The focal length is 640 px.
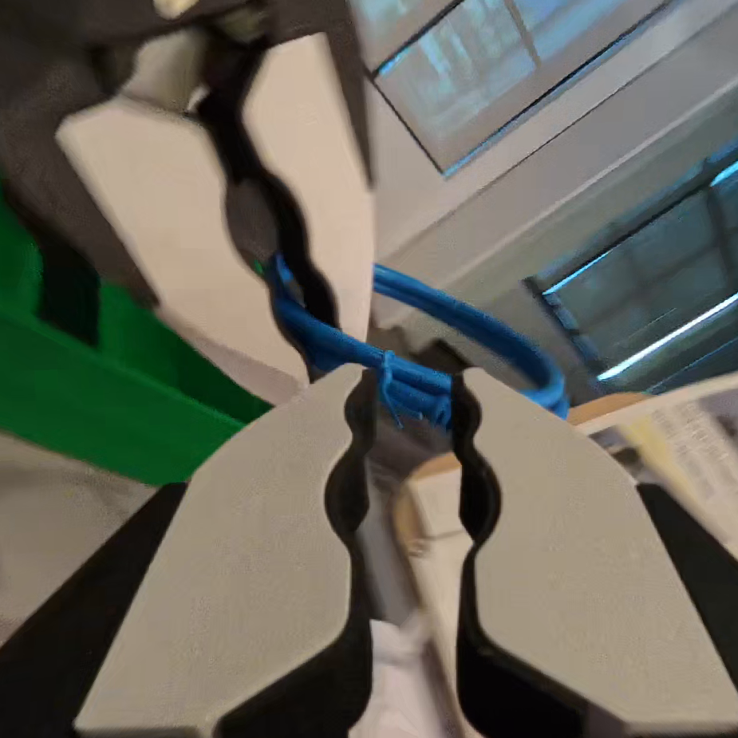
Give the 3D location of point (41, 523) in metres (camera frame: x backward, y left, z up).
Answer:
(-0.399, 0.194, -0.096)

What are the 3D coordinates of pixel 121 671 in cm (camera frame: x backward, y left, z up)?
(-6.9, 2.6, -3.3)

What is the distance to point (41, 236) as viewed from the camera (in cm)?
16.6

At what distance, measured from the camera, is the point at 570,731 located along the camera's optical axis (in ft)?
0.201

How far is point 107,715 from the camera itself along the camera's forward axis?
6.5 cm

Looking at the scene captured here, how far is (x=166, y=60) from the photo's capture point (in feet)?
0.547

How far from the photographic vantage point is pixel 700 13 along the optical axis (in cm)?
319.9

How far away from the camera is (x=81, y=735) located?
0.207 feet

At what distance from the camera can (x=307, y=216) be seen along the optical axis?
0.172m

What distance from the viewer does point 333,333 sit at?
0.558 ft

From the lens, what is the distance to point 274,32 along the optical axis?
0.160 metres

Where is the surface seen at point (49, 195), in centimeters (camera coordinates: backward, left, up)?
(-13.9, 6.3, 3.4)
